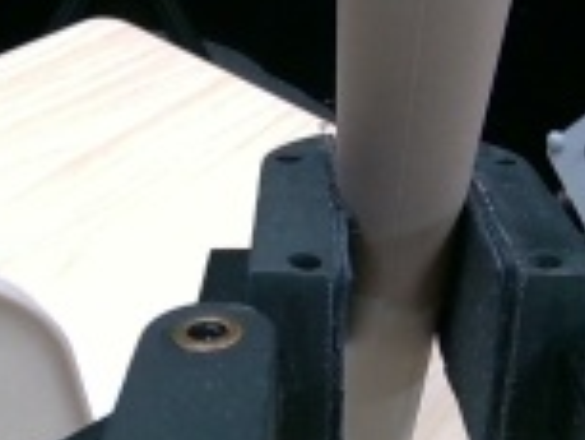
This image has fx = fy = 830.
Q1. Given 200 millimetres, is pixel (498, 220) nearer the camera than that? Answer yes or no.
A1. Yes

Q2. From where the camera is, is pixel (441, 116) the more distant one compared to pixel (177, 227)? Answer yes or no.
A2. No

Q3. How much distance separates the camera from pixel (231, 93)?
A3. ~607 millimetres

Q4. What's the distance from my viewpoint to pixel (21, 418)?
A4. ~213 millimetres

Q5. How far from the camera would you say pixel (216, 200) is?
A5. ~509 millimetres

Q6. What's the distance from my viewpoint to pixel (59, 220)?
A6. ~477 millimetres

